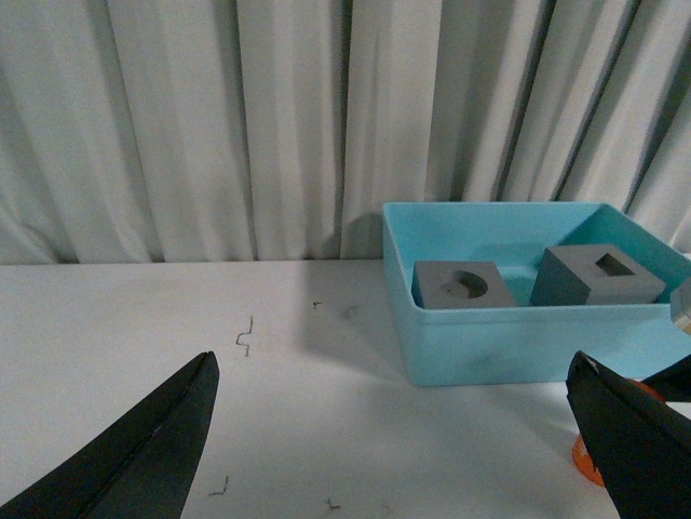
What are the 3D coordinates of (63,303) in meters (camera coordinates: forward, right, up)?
(0.545, -0.360, -0.048)

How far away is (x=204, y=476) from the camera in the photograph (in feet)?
1.15

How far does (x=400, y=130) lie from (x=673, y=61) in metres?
0.33

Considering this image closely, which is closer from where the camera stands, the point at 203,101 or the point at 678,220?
the point at 203,101

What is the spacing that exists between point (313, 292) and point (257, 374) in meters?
0.15

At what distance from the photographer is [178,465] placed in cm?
8.2

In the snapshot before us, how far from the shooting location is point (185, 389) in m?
0.08

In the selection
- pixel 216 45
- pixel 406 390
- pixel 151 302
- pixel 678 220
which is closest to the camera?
pixel 406 390

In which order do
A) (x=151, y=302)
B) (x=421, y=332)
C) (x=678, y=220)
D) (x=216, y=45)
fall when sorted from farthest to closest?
(x=678, y=220) → (x=151, y=302) → (x=216, y=45) → (x=421, y=332)

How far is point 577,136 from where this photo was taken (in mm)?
563

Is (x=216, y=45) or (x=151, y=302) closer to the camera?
(x=216, y=45)

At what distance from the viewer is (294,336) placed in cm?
49.8

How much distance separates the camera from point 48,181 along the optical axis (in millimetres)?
531

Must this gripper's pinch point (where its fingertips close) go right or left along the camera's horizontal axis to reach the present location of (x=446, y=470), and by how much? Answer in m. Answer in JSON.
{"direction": "right", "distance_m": 0.075}

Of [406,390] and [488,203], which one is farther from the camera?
[488,203]

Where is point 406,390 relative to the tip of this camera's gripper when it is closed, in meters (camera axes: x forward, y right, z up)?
(0.328, 0.052, -0.103)

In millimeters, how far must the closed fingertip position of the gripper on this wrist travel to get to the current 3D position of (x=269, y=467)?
303

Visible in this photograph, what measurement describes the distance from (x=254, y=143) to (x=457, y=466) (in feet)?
1.35

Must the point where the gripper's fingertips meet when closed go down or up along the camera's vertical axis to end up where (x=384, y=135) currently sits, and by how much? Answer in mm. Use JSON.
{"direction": "up", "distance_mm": 179}

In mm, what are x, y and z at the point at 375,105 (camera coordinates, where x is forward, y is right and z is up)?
(498, 35, 186)

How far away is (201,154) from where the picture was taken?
0.53 meters

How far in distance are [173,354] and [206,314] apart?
0.07 m

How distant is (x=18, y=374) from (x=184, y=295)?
0.19 m

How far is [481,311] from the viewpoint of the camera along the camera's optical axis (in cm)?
36.7

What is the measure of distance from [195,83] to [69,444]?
383mm

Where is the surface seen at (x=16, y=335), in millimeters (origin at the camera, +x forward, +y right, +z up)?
(495, -381, -81)

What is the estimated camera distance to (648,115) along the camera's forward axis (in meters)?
0.55
